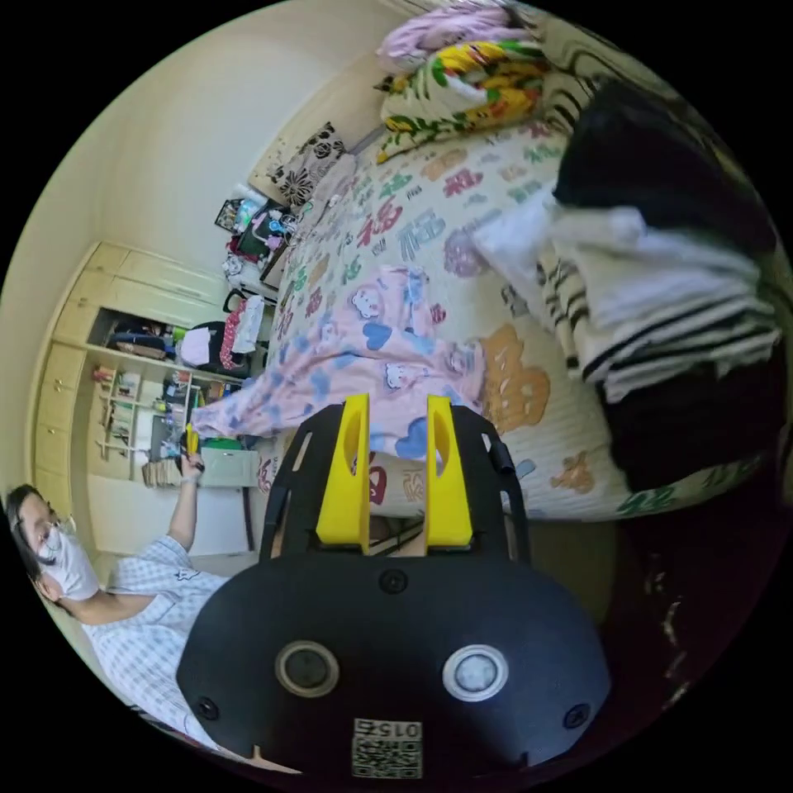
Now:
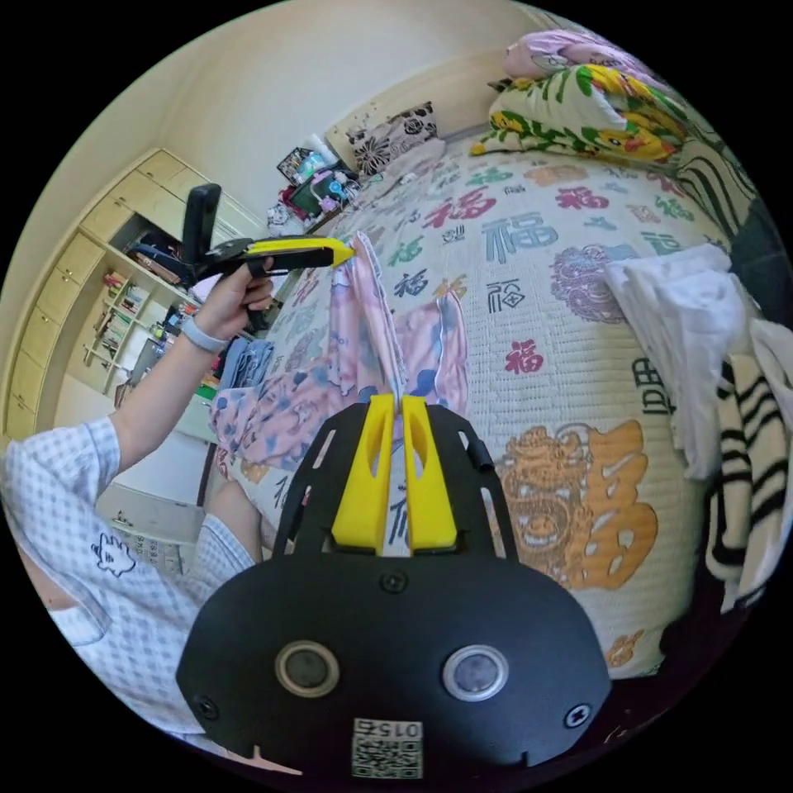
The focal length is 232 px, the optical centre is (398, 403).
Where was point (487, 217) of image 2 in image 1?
[398, 225]
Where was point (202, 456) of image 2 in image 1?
[240, 502]
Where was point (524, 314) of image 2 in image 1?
[431, 291]
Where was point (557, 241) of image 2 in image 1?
[446, 228]
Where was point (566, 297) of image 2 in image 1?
[453, 269]
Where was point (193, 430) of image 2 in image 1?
[223, 481]
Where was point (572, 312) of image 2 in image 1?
[458, 277]
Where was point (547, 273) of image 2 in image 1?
[440, 256]
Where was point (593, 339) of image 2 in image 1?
[473, 289]
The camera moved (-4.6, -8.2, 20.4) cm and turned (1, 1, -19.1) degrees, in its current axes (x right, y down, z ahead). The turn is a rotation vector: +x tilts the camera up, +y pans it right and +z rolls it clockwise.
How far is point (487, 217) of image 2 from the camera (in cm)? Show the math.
In image 1: (398, 225)
Lens distortion: too large to triangulate
Estimated depth ≈ 45.7 cm
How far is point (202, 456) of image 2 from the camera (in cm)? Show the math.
In image 1: (240, 502)
Lens distortion: too large to triangulate
Estimated depth ≈ 264.9 cm
